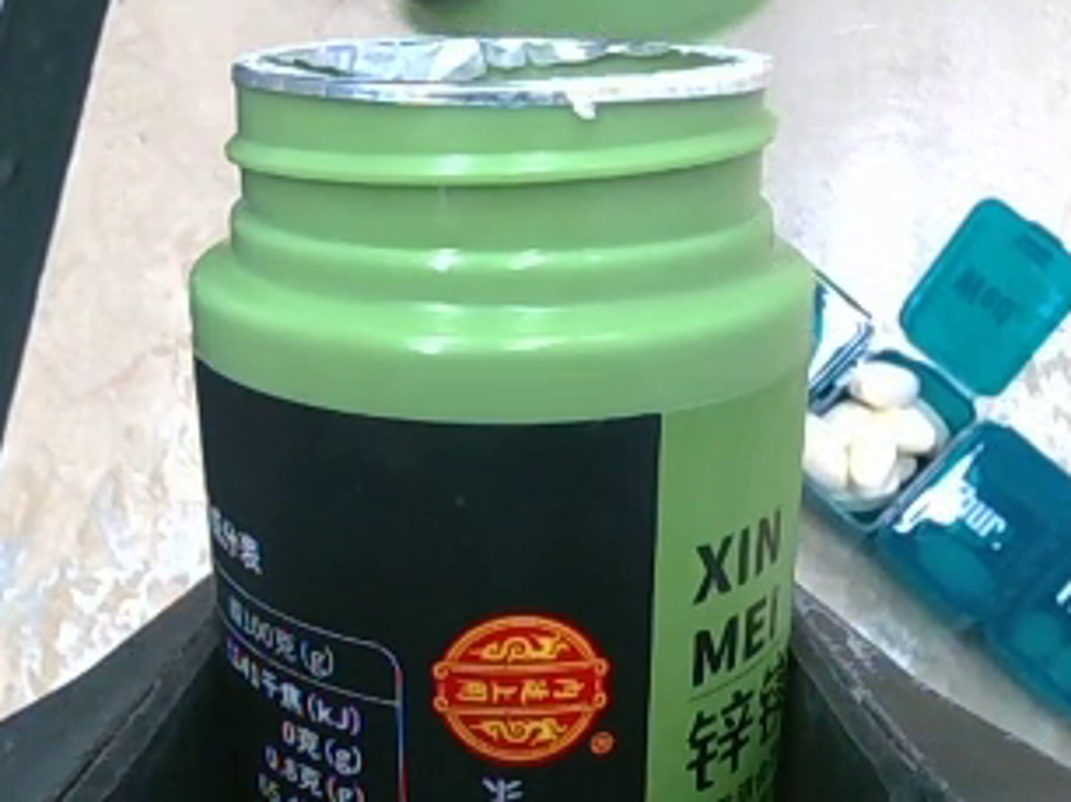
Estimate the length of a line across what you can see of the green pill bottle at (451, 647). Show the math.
Actual size: about 4.4 cm
Edges: (225, 647), (785, 647)
Apparent size = 785 - 225 = 560 px
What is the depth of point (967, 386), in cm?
29.8
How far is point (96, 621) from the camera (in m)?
0.323
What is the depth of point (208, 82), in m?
0.366
